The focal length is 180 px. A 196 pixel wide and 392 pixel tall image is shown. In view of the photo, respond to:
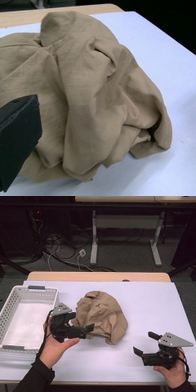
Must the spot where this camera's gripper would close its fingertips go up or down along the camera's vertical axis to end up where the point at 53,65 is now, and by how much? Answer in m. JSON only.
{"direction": "up", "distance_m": 0.040}

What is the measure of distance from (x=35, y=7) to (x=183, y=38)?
4.538 ft

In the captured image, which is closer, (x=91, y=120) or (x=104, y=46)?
(x=91, y=120)

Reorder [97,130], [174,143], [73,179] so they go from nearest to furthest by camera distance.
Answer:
[97,130] → [73,179] → [174,143]

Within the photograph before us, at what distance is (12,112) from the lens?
0.237ft

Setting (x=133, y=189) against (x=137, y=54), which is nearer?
(x=133, y=189)

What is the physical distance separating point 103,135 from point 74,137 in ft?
0.09

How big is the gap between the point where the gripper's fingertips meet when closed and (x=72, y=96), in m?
0.06

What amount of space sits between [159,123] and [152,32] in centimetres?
36.7

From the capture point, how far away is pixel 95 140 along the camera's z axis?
0.14m

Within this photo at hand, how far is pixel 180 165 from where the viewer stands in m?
0.25

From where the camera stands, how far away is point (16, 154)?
0.07 m

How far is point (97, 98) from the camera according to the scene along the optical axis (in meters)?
0.15

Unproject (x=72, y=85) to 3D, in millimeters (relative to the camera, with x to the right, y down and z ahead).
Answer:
(-21, -11, 153)

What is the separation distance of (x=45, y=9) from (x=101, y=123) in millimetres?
417

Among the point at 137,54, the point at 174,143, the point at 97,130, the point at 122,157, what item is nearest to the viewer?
the point at 97,130

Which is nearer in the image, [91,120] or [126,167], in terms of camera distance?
[91,120]

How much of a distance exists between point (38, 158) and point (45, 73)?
0.08 m

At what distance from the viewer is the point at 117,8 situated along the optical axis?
0.57 m

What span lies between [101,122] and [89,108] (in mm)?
15

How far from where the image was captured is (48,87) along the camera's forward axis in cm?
17.9

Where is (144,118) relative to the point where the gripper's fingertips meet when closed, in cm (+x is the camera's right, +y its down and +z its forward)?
(3.4, 1.7, 9.3)

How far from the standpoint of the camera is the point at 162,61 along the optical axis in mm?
413

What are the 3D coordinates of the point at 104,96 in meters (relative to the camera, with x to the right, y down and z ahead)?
(0.007, -0.001, 0.164)

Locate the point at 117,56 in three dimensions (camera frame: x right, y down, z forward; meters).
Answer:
(0.020, -0.042, 0.179)

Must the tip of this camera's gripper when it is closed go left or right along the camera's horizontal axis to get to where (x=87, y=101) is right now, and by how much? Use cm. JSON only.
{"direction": "left", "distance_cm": 2.8}

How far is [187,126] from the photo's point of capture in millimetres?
299
